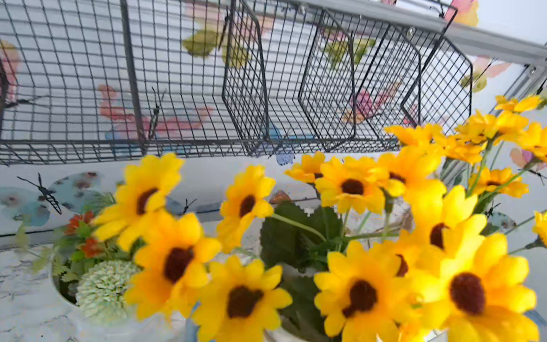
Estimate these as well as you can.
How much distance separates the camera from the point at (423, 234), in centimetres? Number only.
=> 10.0
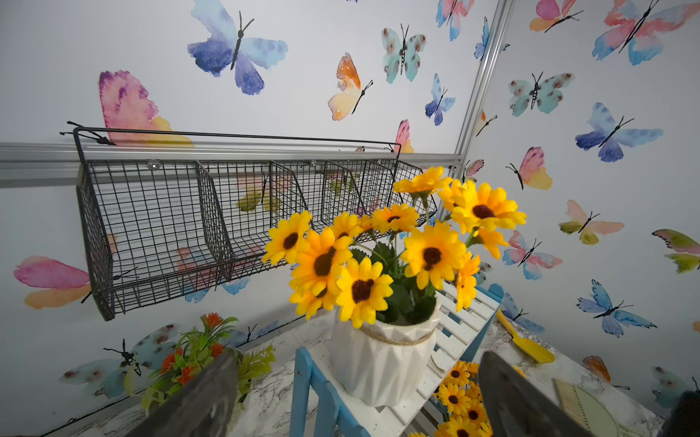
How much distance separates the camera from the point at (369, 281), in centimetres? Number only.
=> 15.2
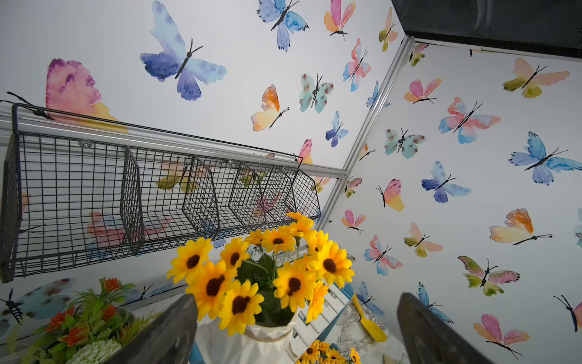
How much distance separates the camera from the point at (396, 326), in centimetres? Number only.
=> 81.9
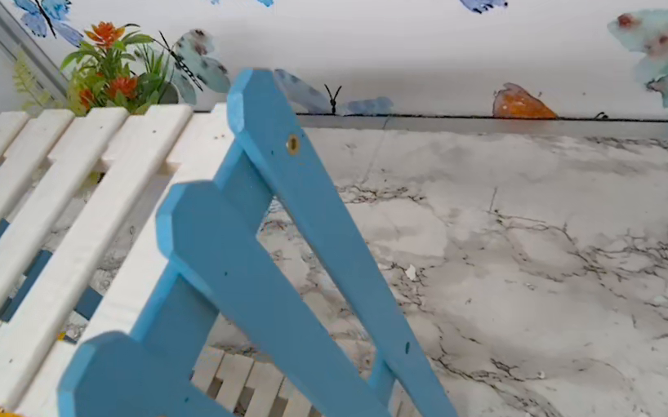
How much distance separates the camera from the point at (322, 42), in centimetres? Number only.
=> 55.0
